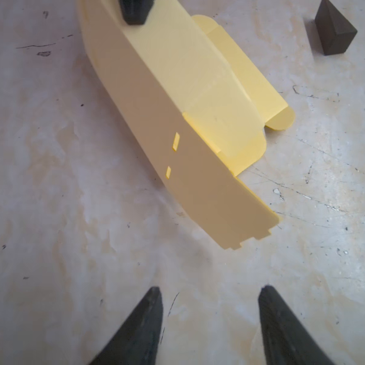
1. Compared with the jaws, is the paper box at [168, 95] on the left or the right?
left
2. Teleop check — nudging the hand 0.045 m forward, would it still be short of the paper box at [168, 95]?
yes
